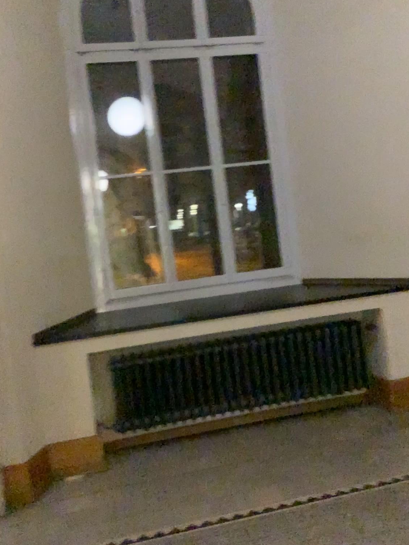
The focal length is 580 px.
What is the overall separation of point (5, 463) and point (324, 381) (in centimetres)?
227

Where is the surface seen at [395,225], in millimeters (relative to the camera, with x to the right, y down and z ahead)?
(1446, -355, 4470)

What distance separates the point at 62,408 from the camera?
385 centimetres

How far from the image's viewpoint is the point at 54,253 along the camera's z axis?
168 inches

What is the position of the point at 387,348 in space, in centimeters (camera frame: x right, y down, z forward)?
(136, 57, 446)

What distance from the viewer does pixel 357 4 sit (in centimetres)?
442

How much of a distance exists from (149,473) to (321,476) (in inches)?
41.5

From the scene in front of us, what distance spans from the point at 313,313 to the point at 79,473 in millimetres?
1930

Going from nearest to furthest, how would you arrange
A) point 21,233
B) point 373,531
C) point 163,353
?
point 373,531, point 21,233, point 163,353

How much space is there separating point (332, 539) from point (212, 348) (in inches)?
64.0

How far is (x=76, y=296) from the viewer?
4602mm

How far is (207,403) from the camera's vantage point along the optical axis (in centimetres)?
418

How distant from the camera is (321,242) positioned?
16.5 feet

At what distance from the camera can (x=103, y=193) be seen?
4900 millimetres

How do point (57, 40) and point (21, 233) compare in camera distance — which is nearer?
point (21, 233)

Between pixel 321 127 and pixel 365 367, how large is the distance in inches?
77.3

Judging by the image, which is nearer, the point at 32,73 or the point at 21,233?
the point at 21,233

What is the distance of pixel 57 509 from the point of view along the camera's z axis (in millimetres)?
3343

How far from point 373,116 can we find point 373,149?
9.7 inches

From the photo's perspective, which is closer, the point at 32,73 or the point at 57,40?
the point at 32,73

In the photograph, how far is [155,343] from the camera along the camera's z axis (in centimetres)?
394

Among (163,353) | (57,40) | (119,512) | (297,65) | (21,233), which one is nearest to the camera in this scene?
(119,512)

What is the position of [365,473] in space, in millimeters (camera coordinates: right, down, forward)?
(896, 1122, 3363)
